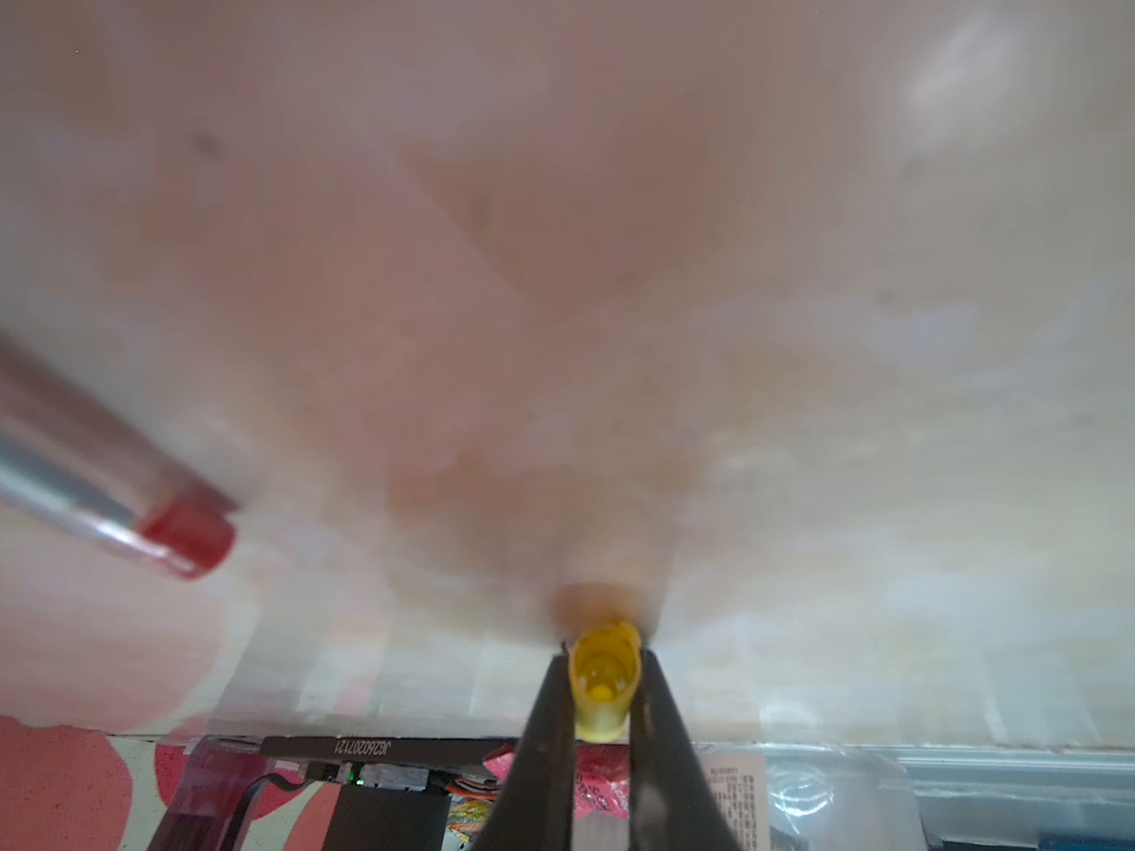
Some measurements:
Q: Teleop here, how wide is the yellow cap located at (604, 657) so I can set the jaws in millimetres? Digits only.
A: 12
